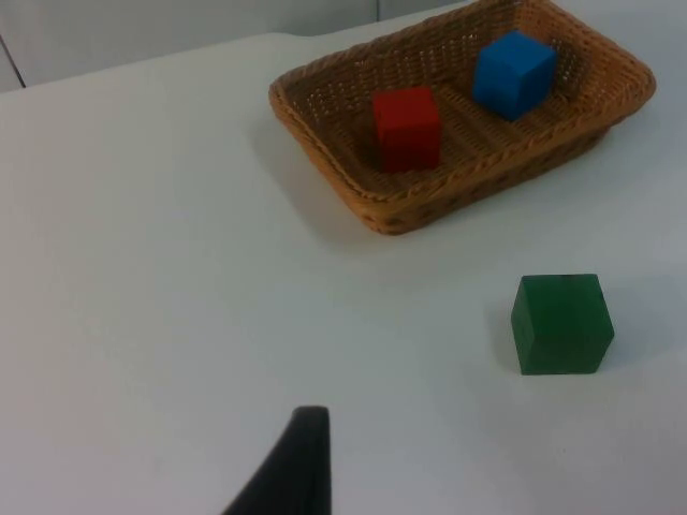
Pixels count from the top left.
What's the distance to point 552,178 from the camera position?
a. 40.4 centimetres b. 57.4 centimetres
b
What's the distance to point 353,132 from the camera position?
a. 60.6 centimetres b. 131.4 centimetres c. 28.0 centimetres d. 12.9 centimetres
a
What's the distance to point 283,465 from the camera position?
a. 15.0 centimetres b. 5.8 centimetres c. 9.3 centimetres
c
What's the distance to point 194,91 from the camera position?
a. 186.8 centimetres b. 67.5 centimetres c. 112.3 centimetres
b
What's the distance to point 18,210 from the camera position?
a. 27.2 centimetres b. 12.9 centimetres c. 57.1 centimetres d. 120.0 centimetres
c
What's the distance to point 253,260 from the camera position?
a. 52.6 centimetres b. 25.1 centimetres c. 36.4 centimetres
a
